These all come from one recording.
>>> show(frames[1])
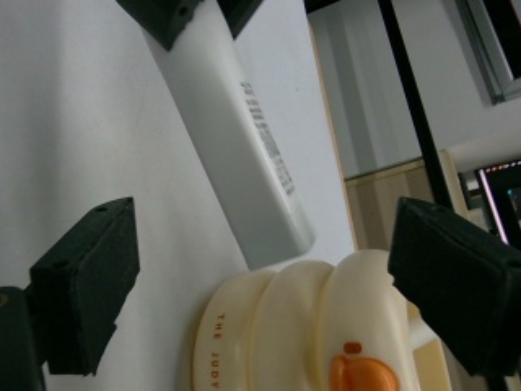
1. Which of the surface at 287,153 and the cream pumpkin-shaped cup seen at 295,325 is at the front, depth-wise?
the cream pumpkin-shaped cup seen at 295,325
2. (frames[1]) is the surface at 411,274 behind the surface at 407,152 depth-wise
nope
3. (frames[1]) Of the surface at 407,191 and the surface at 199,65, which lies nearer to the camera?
the surface at 199,65
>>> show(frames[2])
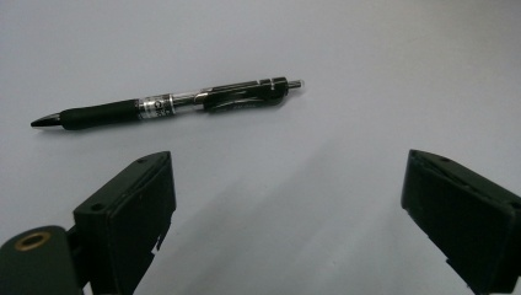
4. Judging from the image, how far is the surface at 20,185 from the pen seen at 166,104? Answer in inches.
3 inches
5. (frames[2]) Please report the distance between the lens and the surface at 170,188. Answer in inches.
3 inches
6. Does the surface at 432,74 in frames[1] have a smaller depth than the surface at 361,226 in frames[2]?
nope
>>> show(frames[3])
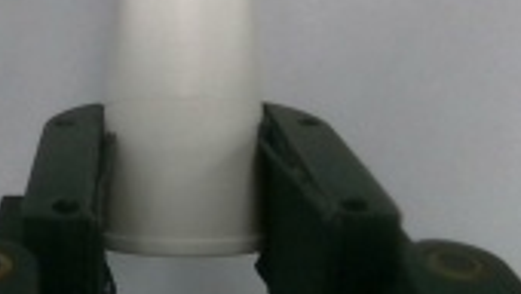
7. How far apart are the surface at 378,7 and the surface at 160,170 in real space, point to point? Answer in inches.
3 inches
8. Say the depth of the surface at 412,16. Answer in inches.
6 inches
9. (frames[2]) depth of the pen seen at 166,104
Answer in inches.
6 inches
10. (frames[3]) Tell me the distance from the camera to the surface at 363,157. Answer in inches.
6 inches
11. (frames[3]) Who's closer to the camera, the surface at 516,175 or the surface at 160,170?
the surface at 160,170
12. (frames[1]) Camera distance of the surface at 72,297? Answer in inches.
2 inches
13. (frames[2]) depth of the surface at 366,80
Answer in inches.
7 inches
